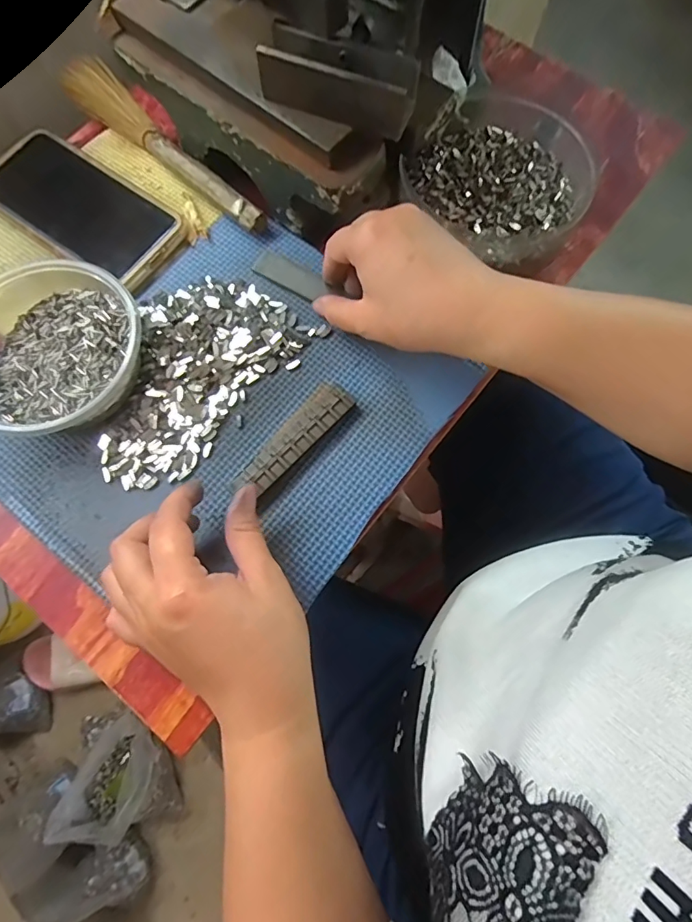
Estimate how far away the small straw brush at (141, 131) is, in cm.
37.2
